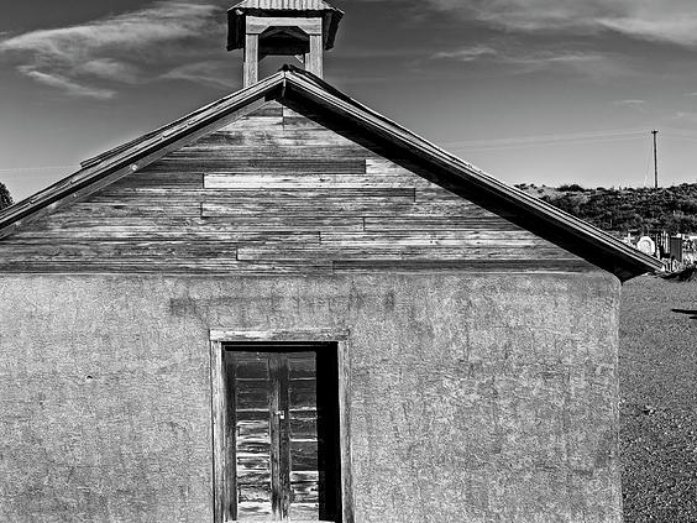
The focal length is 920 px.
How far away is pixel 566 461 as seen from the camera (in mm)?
8897

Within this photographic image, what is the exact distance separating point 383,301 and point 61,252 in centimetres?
315

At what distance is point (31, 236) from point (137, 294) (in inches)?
46.3

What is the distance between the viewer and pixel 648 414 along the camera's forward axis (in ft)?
50.1

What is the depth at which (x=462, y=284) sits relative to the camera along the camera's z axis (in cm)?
902

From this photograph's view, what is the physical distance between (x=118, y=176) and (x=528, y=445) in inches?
188

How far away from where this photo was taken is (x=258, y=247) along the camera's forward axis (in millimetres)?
9162

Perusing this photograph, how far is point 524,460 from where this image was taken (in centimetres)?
893

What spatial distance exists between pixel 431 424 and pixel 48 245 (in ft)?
13.4

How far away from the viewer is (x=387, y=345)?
9017 millimetres

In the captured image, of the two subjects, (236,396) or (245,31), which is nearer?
(236,396)

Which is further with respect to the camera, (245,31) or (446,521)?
(245,31)

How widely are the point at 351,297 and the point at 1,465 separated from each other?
12.1ft

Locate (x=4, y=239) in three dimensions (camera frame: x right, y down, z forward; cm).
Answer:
(-330, -22, 921)

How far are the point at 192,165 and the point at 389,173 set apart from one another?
1939 millimetres

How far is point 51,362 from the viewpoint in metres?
9.13

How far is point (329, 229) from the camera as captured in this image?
9.14 metres

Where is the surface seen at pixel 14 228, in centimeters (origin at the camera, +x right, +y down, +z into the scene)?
(-320, -32, 919)

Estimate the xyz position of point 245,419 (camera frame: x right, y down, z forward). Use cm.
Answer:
(-101, 155, 924)

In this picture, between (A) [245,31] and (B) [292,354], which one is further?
(A) [245,31]

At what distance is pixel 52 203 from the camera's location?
914 cm
